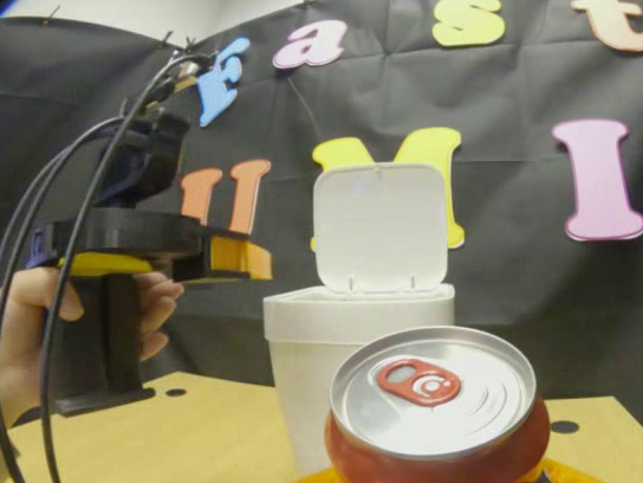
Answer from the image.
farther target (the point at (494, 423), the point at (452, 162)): The point at (452, 162)
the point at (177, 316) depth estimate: 100.4 cm
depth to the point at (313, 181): 89.4 cm
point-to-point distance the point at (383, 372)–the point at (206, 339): 95.2 cm
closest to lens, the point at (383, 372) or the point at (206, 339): The point at (383, 372)
